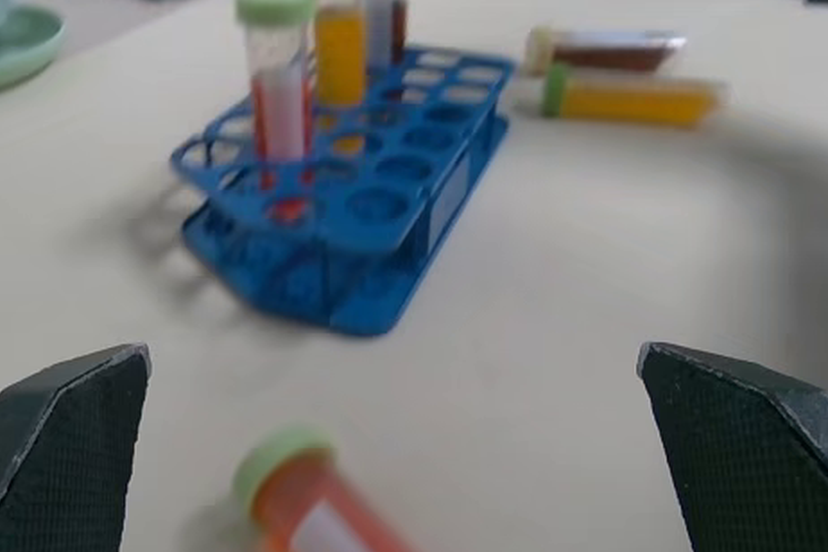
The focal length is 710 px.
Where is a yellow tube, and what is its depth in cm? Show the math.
Location: (681, 103)
Opposite edges: (545, 90), (718, 107)
Size in the image = sqrt((718 - 545)^2 + (107 - 90)^2) = 174 px
True size ≈ 11.3 cm
Distance from the camera = focal length * true size / size in the image = 710 * 11.3 / 174 = 46.1 cm
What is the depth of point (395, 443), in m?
0.25
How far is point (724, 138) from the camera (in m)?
0.45
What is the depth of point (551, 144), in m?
0.45
